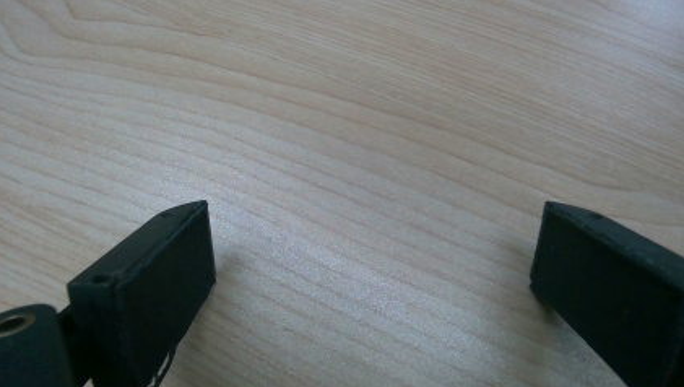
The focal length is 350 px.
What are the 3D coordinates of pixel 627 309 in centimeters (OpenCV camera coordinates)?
(5.0, 2.1, 6.2)

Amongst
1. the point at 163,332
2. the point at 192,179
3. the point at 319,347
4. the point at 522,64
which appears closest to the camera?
the point at 163,332

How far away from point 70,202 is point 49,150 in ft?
0.078

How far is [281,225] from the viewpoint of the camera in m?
0.106

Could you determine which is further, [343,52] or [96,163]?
[343,52]

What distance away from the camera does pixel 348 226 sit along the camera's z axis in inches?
4.17

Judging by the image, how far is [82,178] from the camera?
0.114 meters

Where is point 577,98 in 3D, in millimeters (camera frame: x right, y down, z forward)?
(86, -35, 128)

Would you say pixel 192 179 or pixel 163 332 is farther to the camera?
pixel 192 179

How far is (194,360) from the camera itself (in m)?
0.091

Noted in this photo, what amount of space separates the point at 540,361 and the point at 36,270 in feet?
0.462

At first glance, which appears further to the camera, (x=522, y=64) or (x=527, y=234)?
(x=522, y=64)

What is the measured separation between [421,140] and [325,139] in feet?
0.107

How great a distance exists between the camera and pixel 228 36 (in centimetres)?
14.4

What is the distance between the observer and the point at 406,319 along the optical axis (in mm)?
95

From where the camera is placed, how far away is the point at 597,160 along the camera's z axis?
0.116m

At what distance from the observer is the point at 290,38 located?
0.469 feet

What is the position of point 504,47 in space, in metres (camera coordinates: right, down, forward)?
(0.065, -0.058, 0.140)

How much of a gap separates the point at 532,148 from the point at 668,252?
0.205 feet

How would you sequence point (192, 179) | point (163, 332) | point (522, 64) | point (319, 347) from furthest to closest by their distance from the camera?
point (522, 64) → point (192, 179) → point (319, 347) → point (163, 332)

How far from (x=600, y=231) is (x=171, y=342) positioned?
0.279 feet

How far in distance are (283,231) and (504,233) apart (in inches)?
2.59

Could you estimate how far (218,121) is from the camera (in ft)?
0.407
